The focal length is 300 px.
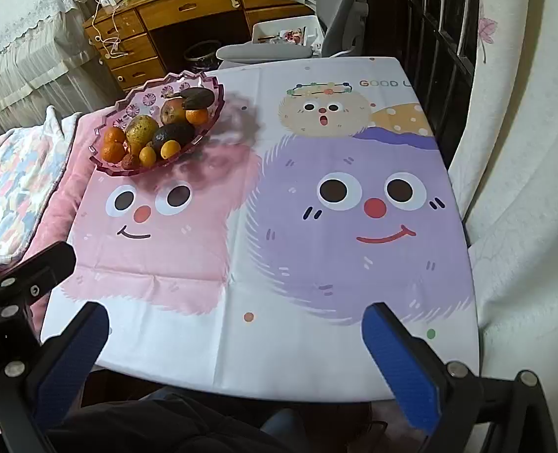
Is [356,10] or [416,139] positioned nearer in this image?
[416,139]

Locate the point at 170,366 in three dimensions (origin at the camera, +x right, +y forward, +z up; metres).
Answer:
(-0.136, 0.345, -0.185)

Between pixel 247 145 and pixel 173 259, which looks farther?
pixel 247 145

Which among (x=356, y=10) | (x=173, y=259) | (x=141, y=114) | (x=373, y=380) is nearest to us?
(x=373, y=380)

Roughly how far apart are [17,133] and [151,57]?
2.608 ft

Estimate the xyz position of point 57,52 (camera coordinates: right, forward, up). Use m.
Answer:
(-1.125, 1.062, 0.921)

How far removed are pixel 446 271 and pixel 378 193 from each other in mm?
150

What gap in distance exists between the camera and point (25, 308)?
71mm

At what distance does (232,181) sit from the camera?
1.548ft

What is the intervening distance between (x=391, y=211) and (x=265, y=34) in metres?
0.94

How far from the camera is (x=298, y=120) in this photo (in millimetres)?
520

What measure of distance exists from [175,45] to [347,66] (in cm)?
130.6

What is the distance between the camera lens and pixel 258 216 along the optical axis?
434 millimetres

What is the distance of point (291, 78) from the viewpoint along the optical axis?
584 millimetres

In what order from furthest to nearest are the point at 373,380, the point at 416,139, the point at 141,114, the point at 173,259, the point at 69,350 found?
1. the point at 141,114
2. the point at 416,139
3. the point at 173,259
4. the point at 373,380
5. the point at 69,350

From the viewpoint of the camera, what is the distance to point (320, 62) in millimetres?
602

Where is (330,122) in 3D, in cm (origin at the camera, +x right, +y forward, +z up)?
(9.5, 50.7, 18.2)

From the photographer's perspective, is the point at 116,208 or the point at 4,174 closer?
the point at 116,208

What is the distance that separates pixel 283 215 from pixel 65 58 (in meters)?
1.57

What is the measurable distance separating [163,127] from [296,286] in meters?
0.35

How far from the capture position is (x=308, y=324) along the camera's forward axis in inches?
13.93

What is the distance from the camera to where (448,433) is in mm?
54

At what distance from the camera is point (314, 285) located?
376 millimetres
